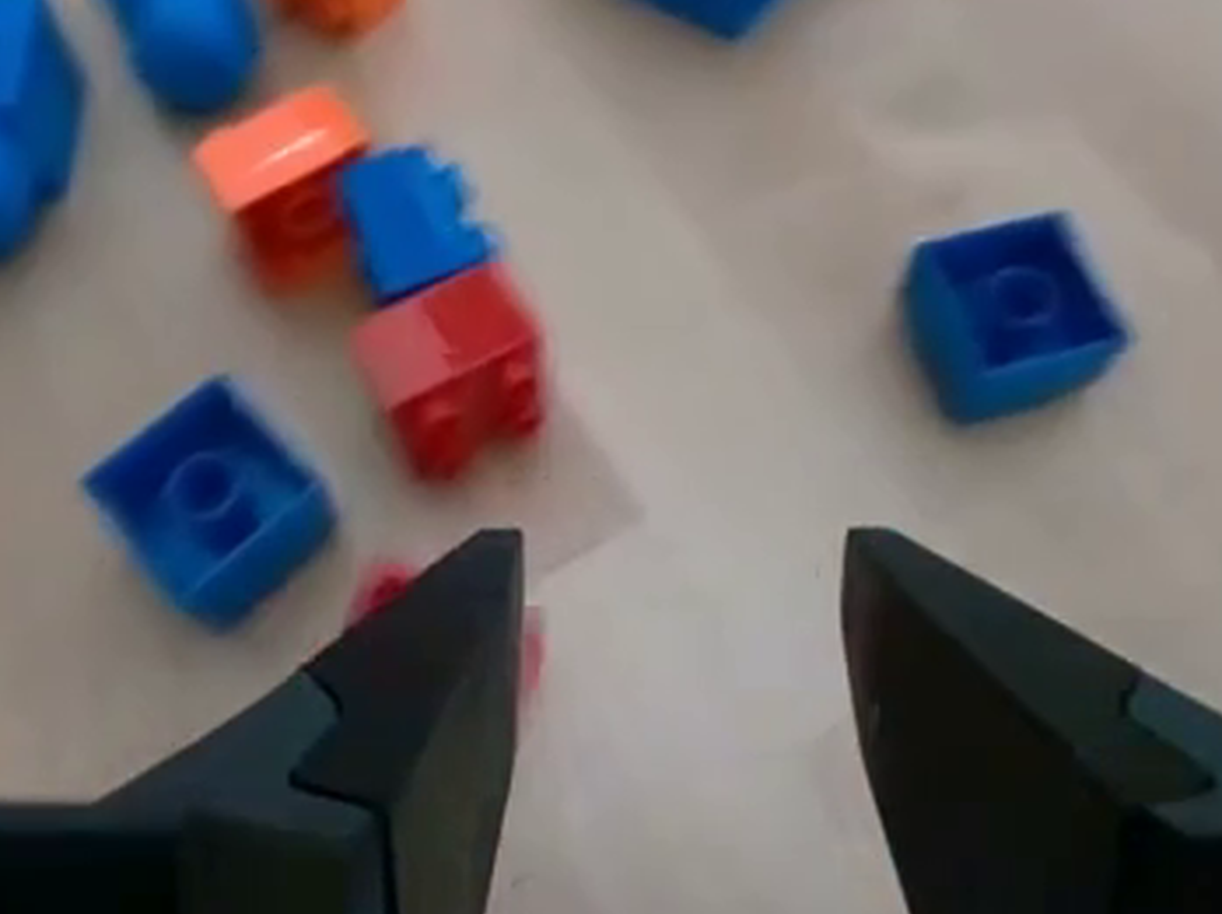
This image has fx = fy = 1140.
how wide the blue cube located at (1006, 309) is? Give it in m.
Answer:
0.036 meters.
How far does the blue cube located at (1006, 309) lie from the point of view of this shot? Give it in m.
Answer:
0.226 meters.
